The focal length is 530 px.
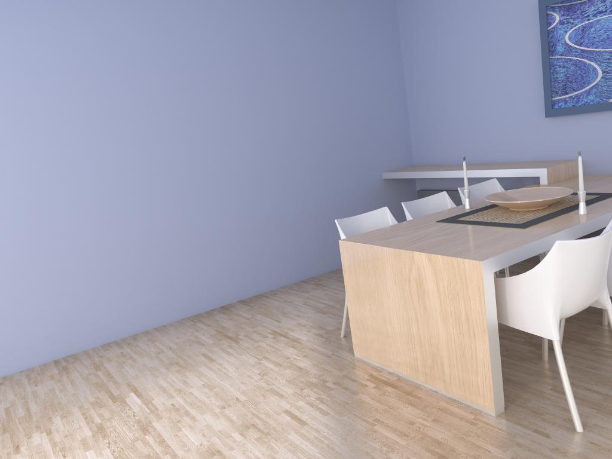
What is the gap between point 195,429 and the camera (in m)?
2.62

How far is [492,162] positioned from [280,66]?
2108 millimetres

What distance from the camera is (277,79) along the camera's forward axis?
15.4 ft

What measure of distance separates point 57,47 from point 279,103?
182cm

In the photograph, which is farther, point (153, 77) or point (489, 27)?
point (489, 27)

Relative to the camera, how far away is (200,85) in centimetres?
431

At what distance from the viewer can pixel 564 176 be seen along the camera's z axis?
4063 mm

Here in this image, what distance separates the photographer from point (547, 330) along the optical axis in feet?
7.28

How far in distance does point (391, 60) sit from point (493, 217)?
289 cm

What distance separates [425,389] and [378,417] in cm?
34

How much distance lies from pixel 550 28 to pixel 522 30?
0.98ft

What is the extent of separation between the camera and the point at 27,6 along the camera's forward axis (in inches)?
142

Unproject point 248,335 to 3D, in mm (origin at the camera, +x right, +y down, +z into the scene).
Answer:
(-412, 757, 3782)

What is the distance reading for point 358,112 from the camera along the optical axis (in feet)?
17.2

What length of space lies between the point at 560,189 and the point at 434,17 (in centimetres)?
257

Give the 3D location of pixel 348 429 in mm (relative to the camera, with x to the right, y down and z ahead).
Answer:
(196, 916, 2428)

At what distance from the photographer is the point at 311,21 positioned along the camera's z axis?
485cm

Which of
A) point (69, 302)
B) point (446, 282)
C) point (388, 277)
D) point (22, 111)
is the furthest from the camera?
point (69, 302)

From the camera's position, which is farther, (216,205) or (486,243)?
(216,205)

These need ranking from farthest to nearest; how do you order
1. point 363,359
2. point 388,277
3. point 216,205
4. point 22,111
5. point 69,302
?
point 216,205 > point 69,302 > point 22,111 > point 363,359 > point 388,277

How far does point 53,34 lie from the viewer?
370 centimetres

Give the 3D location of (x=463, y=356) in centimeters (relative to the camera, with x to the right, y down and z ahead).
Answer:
(72, 58, 244)
